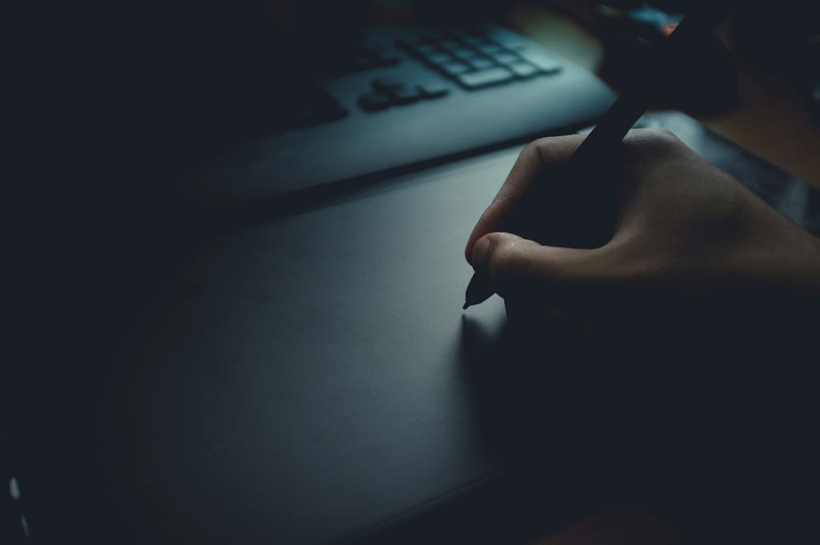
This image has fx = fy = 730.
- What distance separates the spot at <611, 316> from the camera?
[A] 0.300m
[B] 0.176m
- A
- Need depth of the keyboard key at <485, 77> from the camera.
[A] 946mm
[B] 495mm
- B
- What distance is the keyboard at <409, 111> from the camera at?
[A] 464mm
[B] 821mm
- A
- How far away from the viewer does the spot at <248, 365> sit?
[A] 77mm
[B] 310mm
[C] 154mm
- B
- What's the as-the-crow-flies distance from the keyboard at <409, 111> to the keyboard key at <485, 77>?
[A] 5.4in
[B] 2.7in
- B
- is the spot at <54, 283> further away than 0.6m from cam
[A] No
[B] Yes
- A
